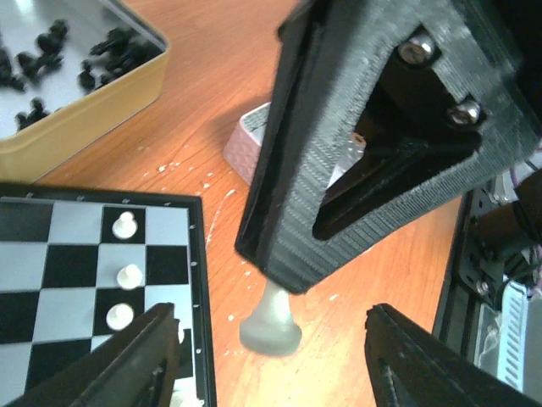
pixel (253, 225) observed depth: 91mm.
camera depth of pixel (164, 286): 241mm.
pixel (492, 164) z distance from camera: 85mm.
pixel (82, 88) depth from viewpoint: 307mm.
